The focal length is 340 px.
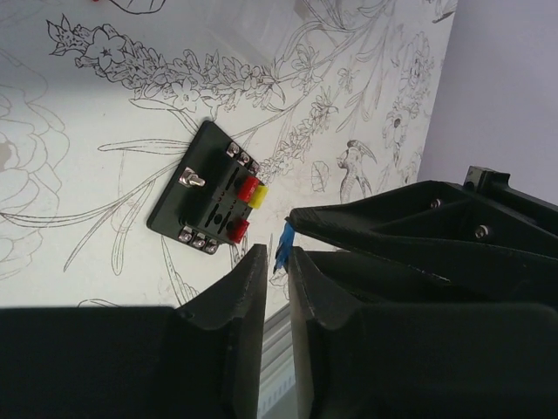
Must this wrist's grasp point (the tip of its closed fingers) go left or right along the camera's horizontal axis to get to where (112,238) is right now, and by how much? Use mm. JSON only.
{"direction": "left", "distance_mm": 97}

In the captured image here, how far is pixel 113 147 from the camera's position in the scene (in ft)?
0.638

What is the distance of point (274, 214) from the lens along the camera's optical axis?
0.337 m

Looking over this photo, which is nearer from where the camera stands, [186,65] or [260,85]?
[186,65]

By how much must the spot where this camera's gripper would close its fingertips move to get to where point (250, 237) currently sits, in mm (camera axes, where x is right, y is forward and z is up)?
(-21, 170, -7)

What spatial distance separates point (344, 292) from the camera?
0.091 meters

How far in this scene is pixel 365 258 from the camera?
0.165 m

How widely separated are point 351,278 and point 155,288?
16.0cm

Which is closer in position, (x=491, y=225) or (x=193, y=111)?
(x=491, y=225)

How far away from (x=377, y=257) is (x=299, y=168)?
0.221 metres

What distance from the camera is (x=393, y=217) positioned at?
16.6 centimetres

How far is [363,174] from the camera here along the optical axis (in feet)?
1.559

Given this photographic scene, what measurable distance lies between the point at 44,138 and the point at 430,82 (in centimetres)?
58.2

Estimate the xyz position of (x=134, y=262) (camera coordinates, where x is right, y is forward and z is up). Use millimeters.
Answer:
(-97, 229, -35)

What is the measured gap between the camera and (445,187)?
16.4cm

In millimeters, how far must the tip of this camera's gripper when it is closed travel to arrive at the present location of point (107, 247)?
117

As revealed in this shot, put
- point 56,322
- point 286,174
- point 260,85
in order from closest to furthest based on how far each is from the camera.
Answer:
point 56,322
point 260,85
point 286,174

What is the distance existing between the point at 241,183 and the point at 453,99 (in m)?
0.546

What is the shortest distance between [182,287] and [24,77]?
0.568 ft

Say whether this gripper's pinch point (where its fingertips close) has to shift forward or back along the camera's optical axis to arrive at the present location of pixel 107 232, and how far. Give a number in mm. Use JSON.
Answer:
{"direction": "forward", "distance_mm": 57}

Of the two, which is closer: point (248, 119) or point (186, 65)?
point (186, 65)

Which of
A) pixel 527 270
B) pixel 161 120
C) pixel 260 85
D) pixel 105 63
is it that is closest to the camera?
pixel 527 270

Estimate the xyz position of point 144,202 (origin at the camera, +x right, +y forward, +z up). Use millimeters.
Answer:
(-88, 221, 6)

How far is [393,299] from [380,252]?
22 mm

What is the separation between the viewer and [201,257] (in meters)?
0.277

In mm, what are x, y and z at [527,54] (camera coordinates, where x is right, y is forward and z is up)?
(408, 556, 257)

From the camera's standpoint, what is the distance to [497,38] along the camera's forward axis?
57.0 cm
